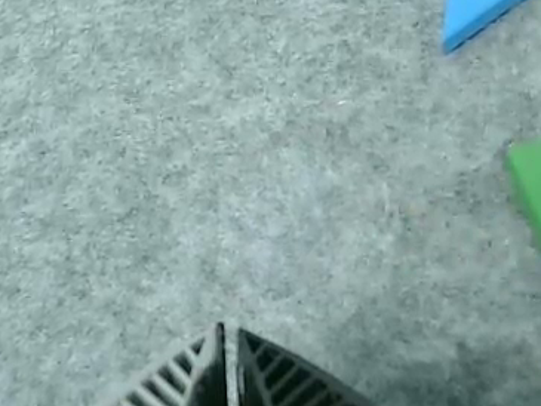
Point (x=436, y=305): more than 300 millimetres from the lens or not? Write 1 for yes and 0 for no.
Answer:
0
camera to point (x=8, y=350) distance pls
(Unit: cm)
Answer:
About 20.6 centimetres.
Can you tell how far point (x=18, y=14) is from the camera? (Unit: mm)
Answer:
The camera is 290 millimetres from point (x=18, y=14).
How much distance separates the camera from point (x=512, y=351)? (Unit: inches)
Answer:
About 6.8 inches from the camera.
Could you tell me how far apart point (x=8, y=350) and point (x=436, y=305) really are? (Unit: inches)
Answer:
It comes to 5.1 inches.
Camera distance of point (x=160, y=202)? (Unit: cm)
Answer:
22.2 centimetres from the camera.
